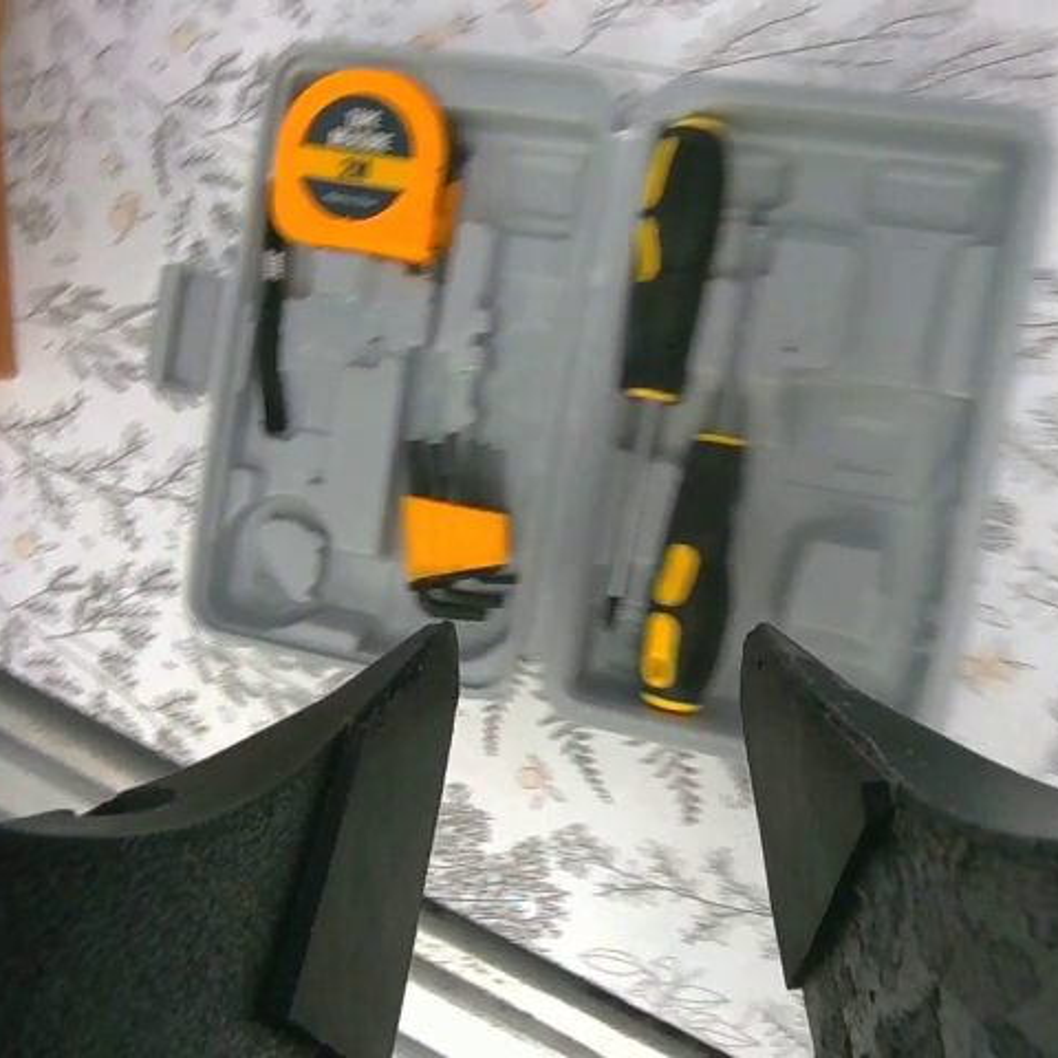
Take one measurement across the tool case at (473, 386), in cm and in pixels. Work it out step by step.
Actual span ≈ 25.8 cm
Opposite edges: (156, 351), (997, 445)
Span in the image = √((997 - 156)² + (445 - 351)²) = 846 px
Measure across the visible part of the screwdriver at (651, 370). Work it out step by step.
Actual span ≈ 15.6 cm
Opposite edges: (605, 622), (698, 114)
Span in the image = √((698 - 605)² + (622 - 114)²) = 516 px
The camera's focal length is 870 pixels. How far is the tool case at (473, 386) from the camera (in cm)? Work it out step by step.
Distance = focal length × actual span / span in the image = 870 × 25.8 / 846 = 26.5 cm
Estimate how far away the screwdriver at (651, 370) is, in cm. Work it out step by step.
Distance = focal length × actual span / span in the image = 870 × 15.6 / 516 = 26.3 cm
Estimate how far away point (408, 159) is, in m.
0.272
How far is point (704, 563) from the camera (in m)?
0.257
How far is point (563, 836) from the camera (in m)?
0.295
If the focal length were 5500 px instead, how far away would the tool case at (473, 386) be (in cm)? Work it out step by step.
Distance = focal length × actual span / span in the image = 5500 × 25.8 / 846 = 167.7 cm
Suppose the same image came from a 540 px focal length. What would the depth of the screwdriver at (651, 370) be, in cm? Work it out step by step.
Distance = focal length × actual span / span in the image = 540 × 15.6 / 516 = 16.3 cm
